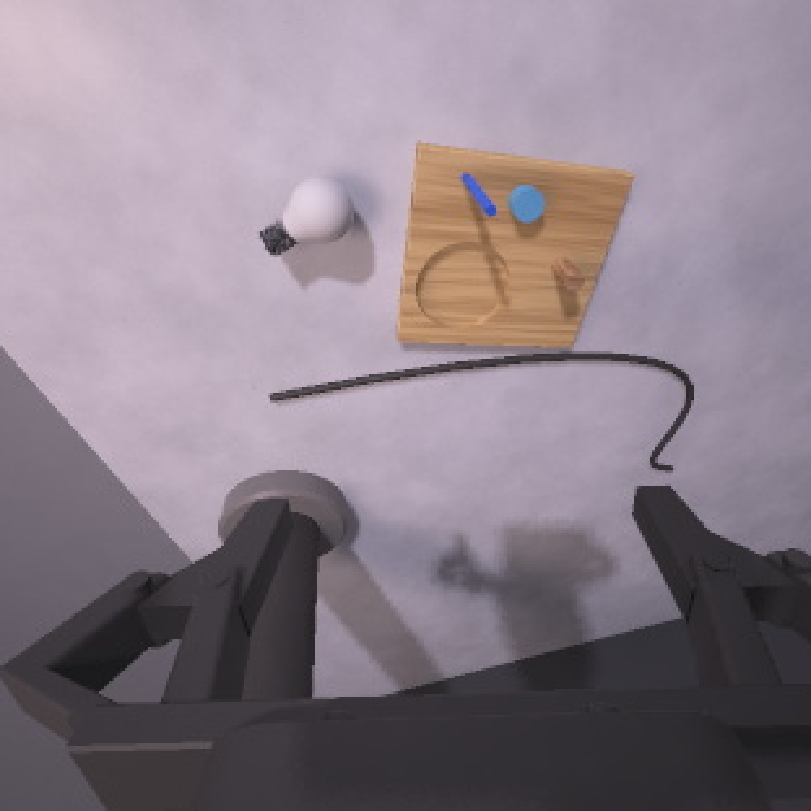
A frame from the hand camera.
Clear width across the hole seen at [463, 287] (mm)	54 millimeters
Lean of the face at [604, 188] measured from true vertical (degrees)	90°
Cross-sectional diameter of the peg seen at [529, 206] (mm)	16 millimeters
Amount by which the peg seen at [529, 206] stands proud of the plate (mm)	9 millimeters
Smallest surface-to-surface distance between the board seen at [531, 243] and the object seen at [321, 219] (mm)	29 millimeters
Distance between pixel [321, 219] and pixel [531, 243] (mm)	112 millimeters
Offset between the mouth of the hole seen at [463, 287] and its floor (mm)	5 millimeters
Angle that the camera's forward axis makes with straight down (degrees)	41°
